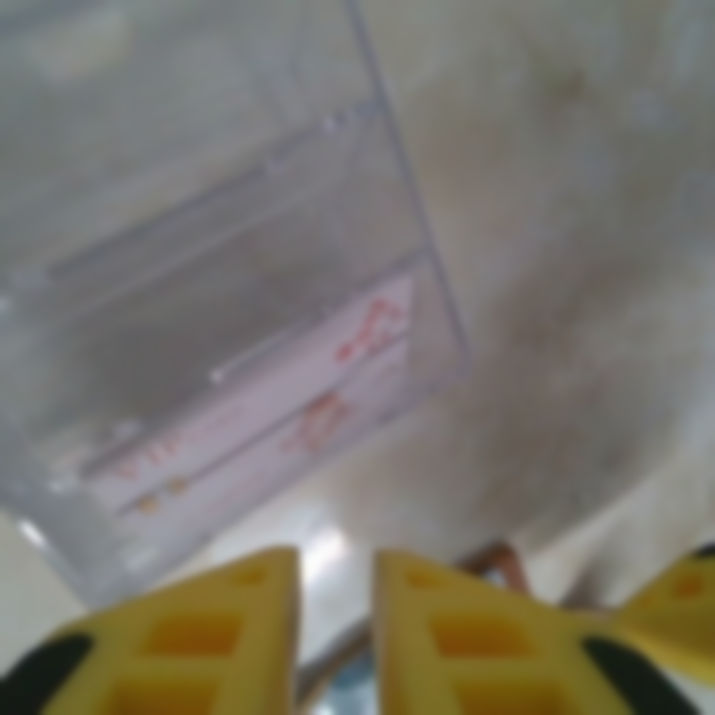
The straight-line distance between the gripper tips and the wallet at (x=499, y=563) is 0.136 m.
